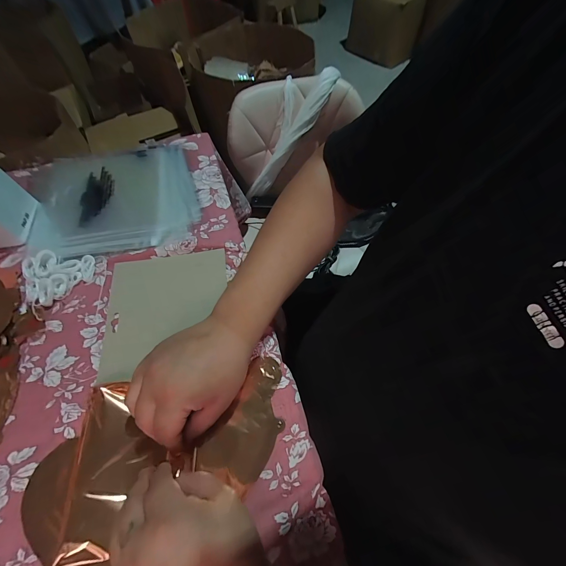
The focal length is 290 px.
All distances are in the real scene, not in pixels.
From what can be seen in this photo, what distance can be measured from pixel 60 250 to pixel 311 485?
45.8 cm

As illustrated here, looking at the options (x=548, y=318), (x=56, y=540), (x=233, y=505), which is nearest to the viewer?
(x=548, y=318)

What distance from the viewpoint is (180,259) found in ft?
1.419

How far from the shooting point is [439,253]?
0.338 meters

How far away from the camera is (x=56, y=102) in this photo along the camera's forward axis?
3.475 feet

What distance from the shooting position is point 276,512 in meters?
0.285

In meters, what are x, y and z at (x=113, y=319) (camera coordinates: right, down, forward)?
(-0.229, 0.049, 0.387)

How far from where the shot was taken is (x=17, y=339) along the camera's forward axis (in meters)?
0.372

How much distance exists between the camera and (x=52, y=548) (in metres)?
0.269

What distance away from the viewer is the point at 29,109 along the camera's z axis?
42.71 inches

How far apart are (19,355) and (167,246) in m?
0.228

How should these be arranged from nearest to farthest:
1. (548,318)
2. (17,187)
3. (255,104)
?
(548,318), (17,187), (255,104)

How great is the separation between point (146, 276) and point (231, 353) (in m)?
0.214

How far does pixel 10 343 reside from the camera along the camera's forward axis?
371 mm

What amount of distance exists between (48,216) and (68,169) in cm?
10.0

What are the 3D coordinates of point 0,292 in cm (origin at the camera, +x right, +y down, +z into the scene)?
(-39.5, 1.3, 40.1)

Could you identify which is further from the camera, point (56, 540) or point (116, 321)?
point (116, 321)

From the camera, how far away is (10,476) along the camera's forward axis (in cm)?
30.0

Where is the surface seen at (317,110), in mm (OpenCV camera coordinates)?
(94, -471, 783)

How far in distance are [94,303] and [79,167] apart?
27.7 centimetres

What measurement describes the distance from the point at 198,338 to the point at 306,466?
0.579 feet

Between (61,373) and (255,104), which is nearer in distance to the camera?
(61,373)
